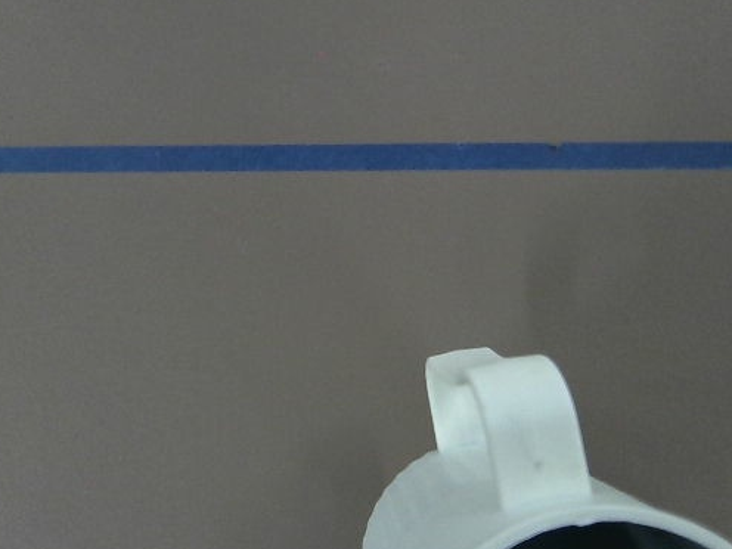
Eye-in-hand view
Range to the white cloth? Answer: There isn't a white cloth in this view.
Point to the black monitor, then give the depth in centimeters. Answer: There isn't a black monitor in this view.
